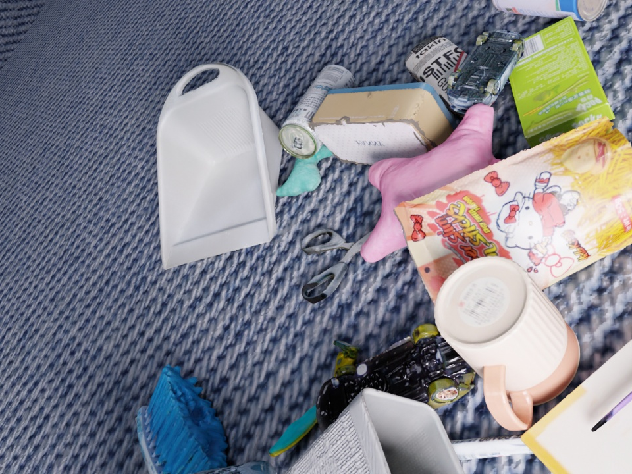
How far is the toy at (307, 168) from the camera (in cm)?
81.9
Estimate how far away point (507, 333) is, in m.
0.426
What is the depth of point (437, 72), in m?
0.712
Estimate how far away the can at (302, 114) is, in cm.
82.5
